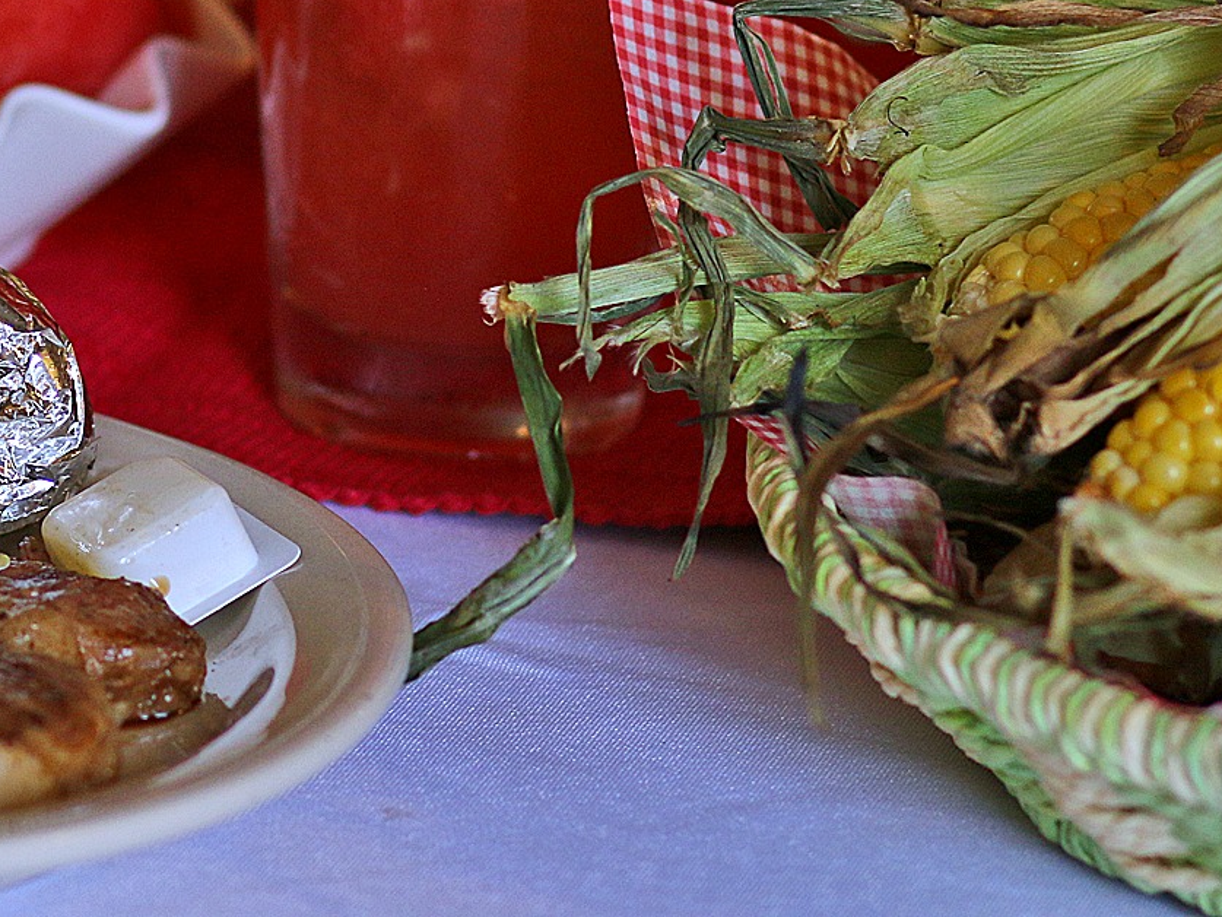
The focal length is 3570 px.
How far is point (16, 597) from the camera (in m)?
0.48
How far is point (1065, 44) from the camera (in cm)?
52.6
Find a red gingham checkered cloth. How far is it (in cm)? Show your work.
Location: (713, 75)
Edges: (611, 15), (870, 190)
Size in pixels = √((870 − 611)² + (190 − 15)²) = 313 px
Physical size ≈ 4.8 cm
Depth = focal length × physical size / size in pixels = 3570 × 4.8 / 313 = 54.7 cm
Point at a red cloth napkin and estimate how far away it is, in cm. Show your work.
Location: (210, 313)
Edges: (116, 181), (730, 523)
Size in pixels = √((730 − 116)² + (523 − 181)²) = 703 px
Physical size ≈ 12.4 cm
Depth = focal length × physical size / size in pixels = 3570 × 12.4 / 703 = 63.0 cm
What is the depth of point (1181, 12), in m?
0.52
